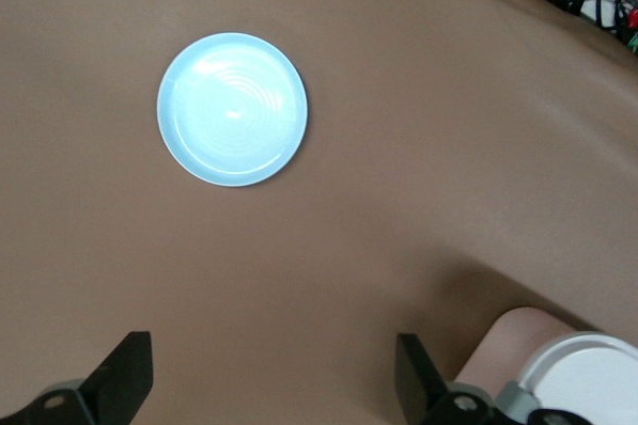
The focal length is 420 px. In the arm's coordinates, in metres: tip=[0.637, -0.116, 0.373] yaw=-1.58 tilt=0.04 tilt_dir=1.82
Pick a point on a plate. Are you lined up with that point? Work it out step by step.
Plate: pixel (232, 109)
Spot straight below the gripper: (303, 219)
Error right in the image ~ -0.086 m
Error up in the image ~ 0.141 m
Image right, in the arm's axes = (cos(yaw), sin(yaw)) = (cos(-1.58), sin(-1.58)) = (-0.009, -1.000)
Image up, in the arm's axes = (-sin(yaw), cos(yaw)) = (1.000, -0.009)
Move = error right * image right + error up * image up = -0.086 * (-0.009, -1.000) + 0.141 * (1.000, -0.009) = (0.142, 0.085) m
Goal = tip + move = (0.637, -0.116) + (0.142, 0.085) = (0.779, -0.031) m
Distance to move = sqrt(0.142**2 + 0.085**2) = 0.165 m
Lined up (within 0.02 m)? 0.165 >= 0.02, so no
